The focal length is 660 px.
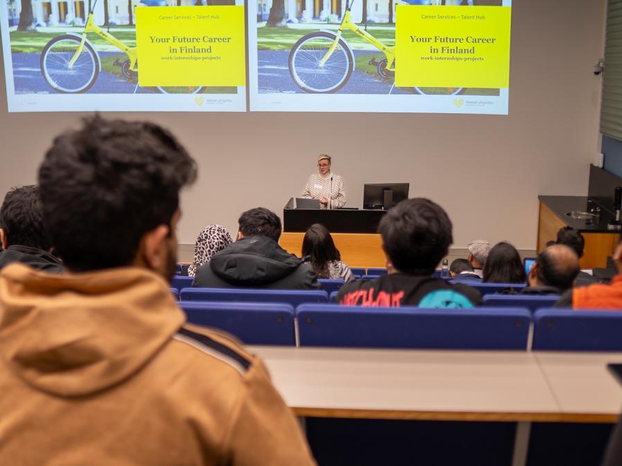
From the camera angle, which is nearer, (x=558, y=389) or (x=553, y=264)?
(x=558, y=389)

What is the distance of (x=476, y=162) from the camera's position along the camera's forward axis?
25.5ft

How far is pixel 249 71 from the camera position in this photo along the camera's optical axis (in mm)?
7601

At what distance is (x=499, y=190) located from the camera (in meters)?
7.79

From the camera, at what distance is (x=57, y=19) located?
766 cm

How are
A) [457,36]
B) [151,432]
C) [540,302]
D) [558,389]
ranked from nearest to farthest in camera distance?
[151,432] → [558,389] → [540,302] → [457,36]

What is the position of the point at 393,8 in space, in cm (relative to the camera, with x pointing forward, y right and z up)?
(731, 92, 249)

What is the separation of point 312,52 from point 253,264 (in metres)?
4.73

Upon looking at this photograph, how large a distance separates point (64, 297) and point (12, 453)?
0.22 m

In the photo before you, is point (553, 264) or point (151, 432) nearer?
point (151, 432)

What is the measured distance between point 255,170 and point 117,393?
7265 millimetres

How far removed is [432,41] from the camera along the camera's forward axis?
24.0 ft

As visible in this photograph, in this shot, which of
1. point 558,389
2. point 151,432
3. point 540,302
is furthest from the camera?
point 540,302

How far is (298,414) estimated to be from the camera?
1540 millimetres

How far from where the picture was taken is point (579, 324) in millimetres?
1932

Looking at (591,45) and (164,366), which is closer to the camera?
(164,366)

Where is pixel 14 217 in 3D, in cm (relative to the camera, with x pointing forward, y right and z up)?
(254, -116, 6)

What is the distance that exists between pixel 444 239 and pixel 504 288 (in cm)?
127

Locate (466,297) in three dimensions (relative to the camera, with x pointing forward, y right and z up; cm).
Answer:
(233, 55, -23)

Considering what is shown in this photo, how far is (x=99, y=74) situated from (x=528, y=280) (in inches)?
233

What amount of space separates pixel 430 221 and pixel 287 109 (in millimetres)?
5523

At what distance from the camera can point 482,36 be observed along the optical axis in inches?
285

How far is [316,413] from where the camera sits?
1.52 m
